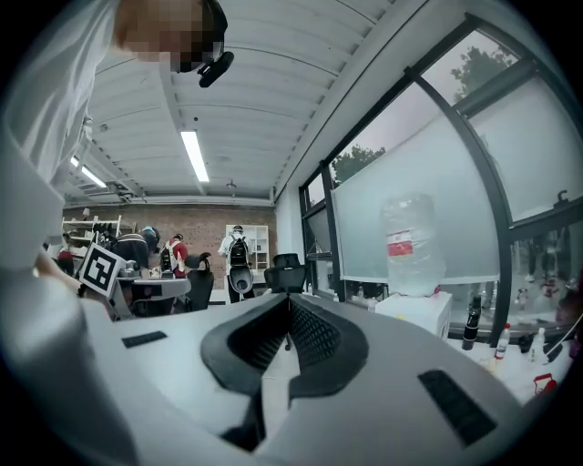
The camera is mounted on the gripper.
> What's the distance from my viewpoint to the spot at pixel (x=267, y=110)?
~1.41 m
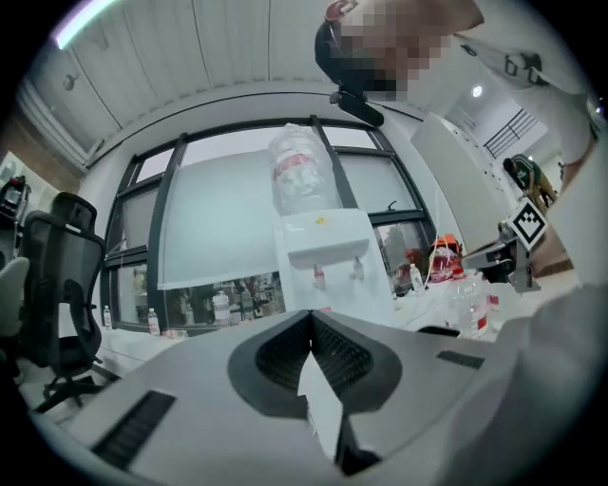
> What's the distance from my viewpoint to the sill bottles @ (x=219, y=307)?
~0.65 m
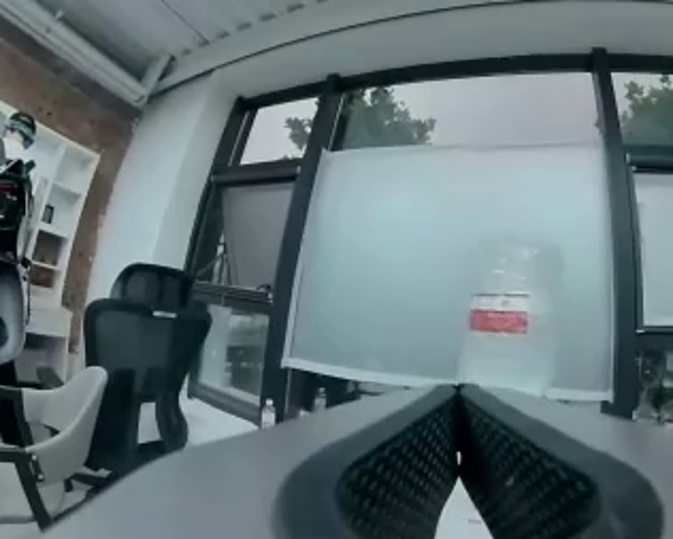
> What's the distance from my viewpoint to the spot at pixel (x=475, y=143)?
~1.43 m
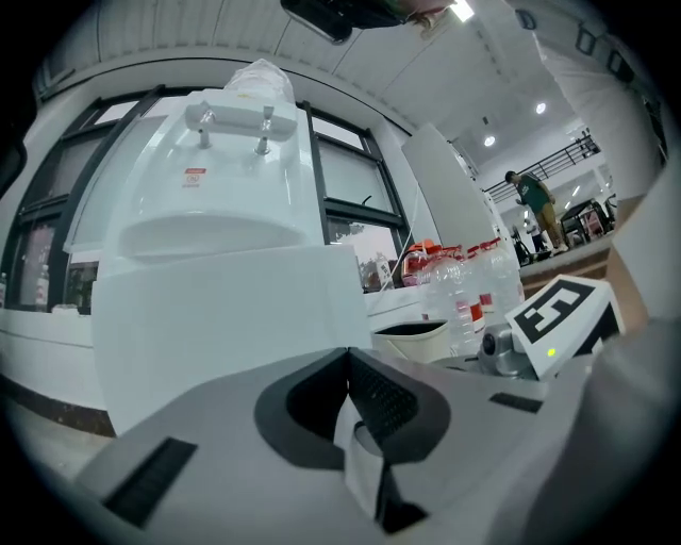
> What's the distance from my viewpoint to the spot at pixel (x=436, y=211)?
~1.19 m
